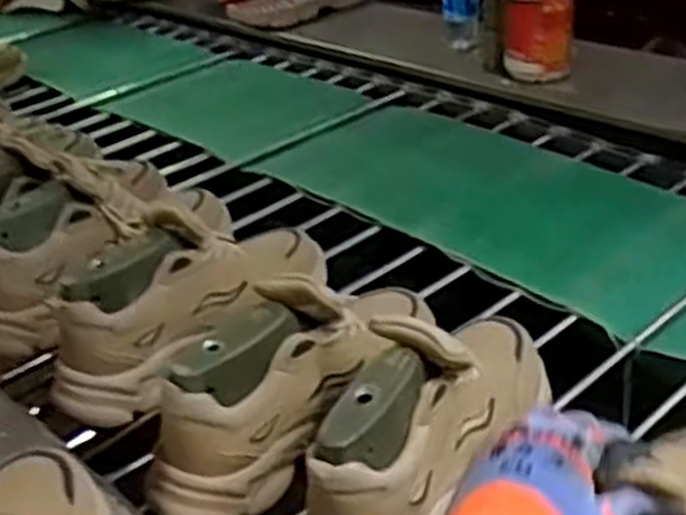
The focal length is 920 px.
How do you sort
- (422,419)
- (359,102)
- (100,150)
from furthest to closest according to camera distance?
1. (359,102)
2. (100,150)
3. (422,419)

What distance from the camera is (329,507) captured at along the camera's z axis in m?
0.61

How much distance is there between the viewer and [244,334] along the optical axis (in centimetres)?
69.9

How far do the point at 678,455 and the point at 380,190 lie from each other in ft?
2.15

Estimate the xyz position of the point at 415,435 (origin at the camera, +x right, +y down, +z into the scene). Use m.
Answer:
(0.051, 0.123, 0.636)

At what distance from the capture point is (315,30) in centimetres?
175.1

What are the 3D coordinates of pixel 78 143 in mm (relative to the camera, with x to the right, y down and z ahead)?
(-355, -153, 1257)

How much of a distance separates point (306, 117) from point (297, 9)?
1.408ft

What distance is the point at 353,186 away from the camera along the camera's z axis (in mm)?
1192

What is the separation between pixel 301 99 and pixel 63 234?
0.62 meters

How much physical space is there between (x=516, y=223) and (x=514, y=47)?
0.38 metres

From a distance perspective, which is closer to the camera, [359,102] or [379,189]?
[379,189]

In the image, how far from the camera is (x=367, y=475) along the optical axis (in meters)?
0.60

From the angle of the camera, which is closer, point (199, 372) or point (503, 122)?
point (199, 372)

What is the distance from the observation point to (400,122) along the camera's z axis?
1.36m

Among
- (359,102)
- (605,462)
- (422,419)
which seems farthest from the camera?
(359,102)

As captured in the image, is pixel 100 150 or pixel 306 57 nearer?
pixel 100 150

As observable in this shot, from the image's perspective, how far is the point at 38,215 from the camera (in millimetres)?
919

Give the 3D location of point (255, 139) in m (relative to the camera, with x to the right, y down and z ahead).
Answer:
(-0.127, -0.173, 1.355)

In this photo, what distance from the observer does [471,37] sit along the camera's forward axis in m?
1.52

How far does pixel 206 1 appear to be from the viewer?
1.95m

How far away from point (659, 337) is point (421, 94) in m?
0.70

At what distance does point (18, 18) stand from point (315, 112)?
1039 millimetres
